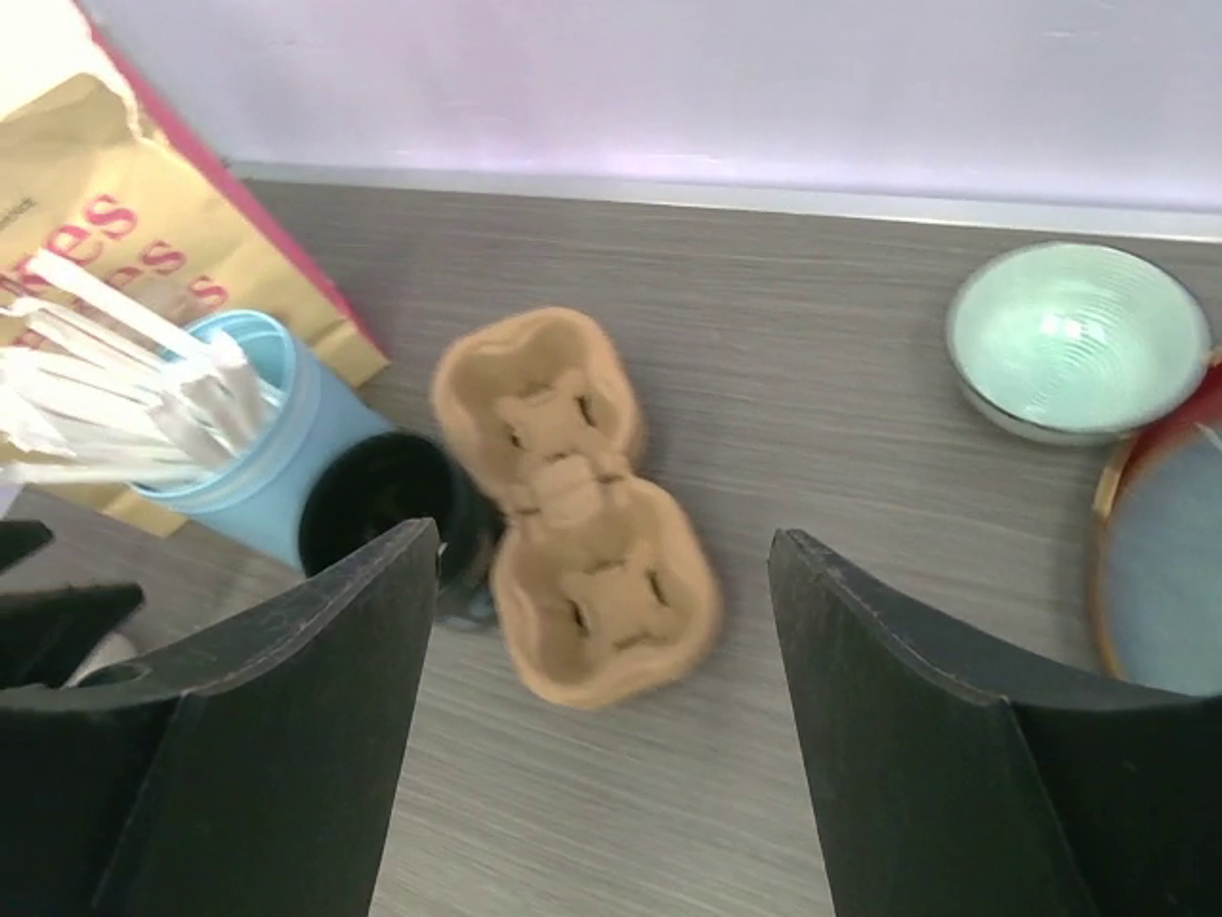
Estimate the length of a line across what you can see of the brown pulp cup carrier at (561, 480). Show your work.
Real size: about 21.4 cm
Endpoints: (502, 322), (640, 691)
Size in pixels = sqrt((640 - 502)^2 + (691 - 322)^2) = 394 px
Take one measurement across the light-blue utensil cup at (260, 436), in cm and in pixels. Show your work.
Real size: about 10.6 cm
Endpoints: (216, 529), (305, 345)
Size in pixels = sqrt((305 - 216)^2 + (529 - 345)^2) = 204 px
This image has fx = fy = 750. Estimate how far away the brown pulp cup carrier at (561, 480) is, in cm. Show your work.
Depth = focal length * real size / size in pixels = 750 * 21.4 / 394 = 40.7 cm
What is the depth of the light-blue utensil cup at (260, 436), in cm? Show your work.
Depth = focal length * real size / size in pixels = 750 * 10.6 / 204 = 39.0 cm
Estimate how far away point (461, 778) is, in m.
0.408
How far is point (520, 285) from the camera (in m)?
0.554
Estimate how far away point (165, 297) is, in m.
0.417
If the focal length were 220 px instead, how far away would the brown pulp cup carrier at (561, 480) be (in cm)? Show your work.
Depth = focal length * real size / size in pixels = 220 * 21.4 / 394 = 11.9 cm
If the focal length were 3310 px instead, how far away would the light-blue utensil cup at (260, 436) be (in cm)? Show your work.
Depth = focal length * real size / size in pixels = 3310 * 10.6 / 204 = 172.0 cm
